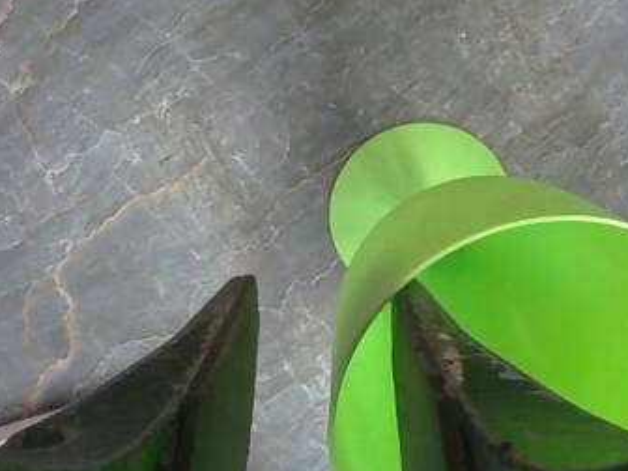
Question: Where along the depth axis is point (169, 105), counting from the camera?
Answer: Looks like 285 mm.

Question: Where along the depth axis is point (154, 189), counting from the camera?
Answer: Looks like 294 mm.

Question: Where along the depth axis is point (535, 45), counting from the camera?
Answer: Looks like 280 mm.

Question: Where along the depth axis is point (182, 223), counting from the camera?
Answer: Looks like 298 mm.

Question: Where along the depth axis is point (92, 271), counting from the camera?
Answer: Looks like 303 mm.

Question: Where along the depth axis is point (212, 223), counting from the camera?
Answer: Looks like 298 mm.

